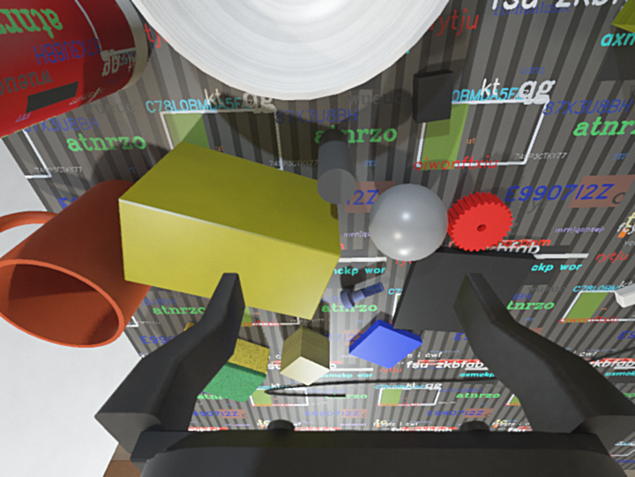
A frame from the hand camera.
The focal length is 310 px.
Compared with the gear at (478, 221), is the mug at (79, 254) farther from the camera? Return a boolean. False
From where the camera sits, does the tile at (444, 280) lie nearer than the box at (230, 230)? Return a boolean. False
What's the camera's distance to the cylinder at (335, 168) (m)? Roughly 0.165 metres.
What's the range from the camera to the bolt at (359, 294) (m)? The bolt at (359, 294) sits about 0.299 metres away.
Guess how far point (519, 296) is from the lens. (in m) It's about 0.316 metres away.
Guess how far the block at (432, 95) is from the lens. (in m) Approximately 0.193 metres.
